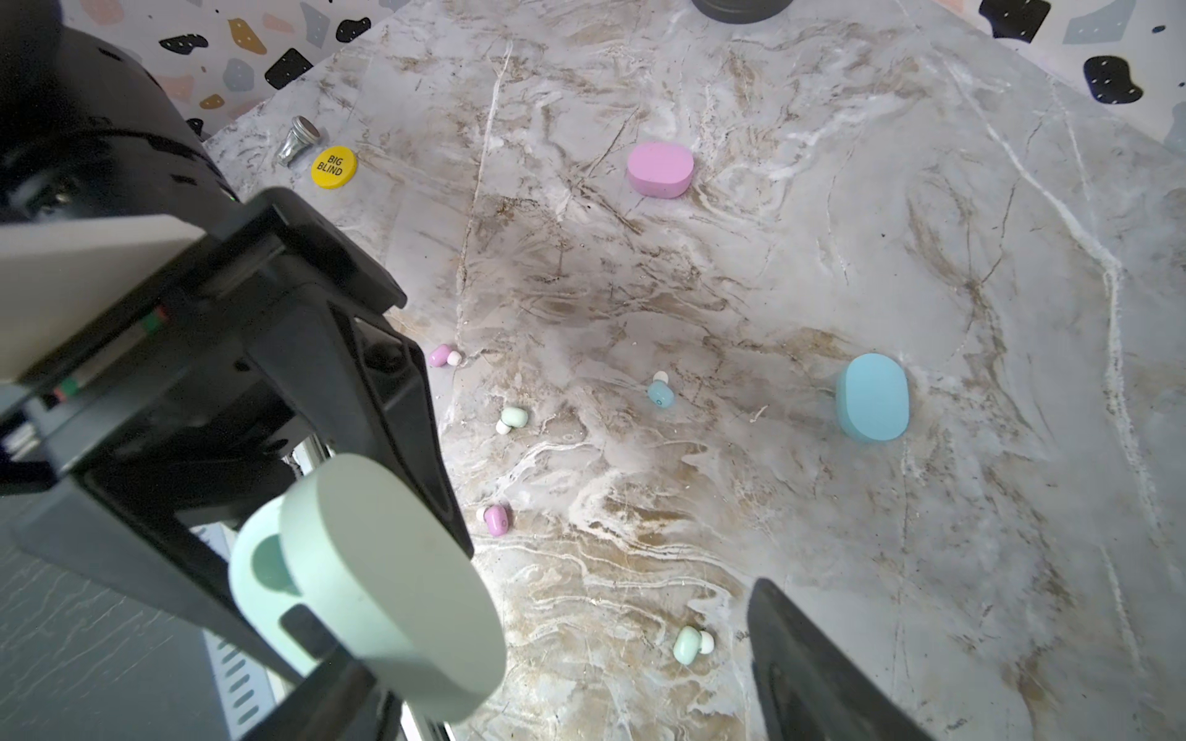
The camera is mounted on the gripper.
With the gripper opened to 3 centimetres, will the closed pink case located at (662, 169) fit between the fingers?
No.
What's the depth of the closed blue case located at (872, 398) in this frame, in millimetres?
About 291 millimetres from the camera.
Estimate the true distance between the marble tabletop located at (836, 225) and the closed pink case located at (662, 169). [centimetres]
About 15.7 centimetres.
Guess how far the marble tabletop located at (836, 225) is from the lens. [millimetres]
The camera is 358 millimetres from the marble tabletop located at (836, 225).
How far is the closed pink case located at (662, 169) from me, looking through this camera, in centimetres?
About 36.9 centimetres.
